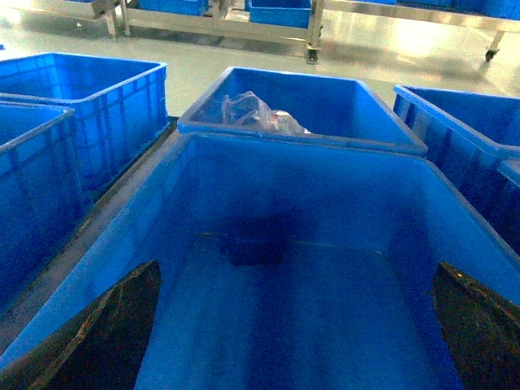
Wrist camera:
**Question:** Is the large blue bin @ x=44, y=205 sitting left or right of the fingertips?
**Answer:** Left.

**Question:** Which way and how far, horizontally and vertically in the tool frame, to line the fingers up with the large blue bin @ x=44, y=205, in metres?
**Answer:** 0.290 m left, then 0.141 m down.

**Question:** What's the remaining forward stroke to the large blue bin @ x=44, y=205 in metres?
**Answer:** 0.281 m.

